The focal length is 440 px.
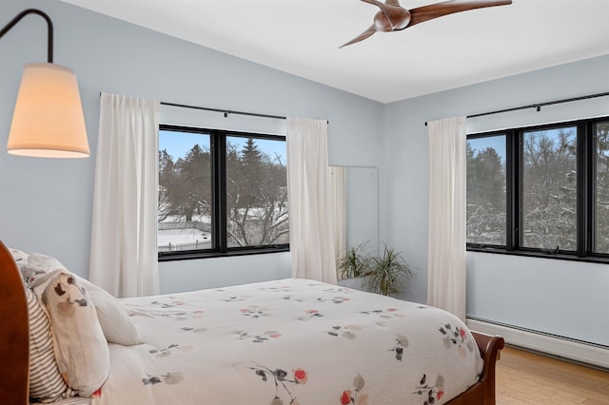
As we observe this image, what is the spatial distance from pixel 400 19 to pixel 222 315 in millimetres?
1820

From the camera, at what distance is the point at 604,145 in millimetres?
3652

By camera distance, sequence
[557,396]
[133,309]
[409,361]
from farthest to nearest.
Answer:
[557,396]
[133,309]
[409,361]

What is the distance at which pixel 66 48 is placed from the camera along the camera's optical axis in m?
3.21

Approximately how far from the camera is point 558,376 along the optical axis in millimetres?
3334

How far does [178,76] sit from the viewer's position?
12.3 ft

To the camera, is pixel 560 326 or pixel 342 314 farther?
pixel 560 326

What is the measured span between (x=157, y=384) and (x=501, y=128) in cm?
382

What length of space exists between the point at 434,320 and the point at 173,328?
1.30 m

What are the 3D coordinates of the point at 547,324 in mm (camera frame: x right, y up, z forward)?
(2117, -1065, 3859)

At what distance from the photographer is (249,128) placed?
4172mm

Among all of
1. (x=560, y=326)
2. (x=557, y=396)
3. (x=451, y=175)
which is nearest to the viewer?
(x=557, y=396)

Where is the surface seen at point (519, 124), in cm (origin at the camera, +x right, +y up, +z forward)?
(197, 72, 406)

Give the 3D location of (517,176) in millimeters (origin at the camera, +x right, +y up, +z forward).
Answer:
(2011, 247, 4191)

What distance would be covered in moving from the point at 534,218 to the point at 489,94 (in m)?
1.25

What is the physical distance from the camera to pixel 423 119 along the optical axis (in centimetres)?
489

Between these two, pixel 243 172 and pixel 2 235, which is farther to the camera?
pixel 243 172

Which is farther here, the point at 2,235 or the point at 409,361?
the point at 2,235

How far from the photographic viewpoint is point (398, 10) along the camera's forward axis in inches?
90.1

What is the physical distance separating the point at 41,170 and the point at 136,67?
107 centimetres

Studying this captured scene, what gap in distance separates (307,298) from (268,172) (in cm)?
198

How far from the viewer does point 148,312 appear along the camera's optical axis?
2.35 metres

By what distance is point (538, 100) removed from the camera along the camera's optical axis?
393cm
